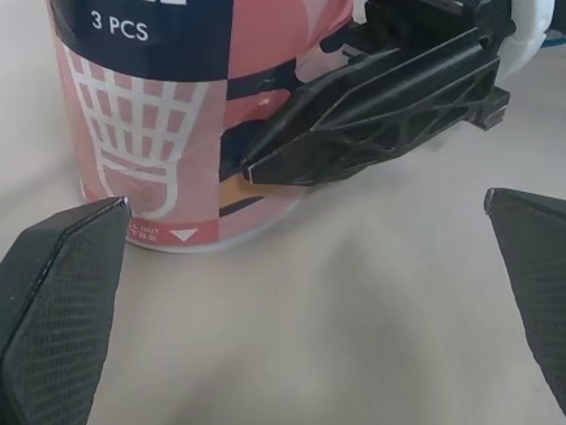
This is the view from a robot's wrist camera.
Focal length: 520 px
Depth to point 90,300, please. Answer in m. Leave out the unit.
0.079
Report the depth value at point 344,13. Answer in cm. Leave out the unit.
12.1
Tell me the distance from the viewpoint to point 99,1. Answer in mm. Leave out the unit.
94
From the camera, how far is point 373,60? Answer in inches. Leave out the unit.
5.2
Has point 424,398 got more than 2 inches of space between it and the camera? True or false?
true
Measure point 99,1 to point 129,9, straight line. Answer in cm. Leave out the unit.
0.6
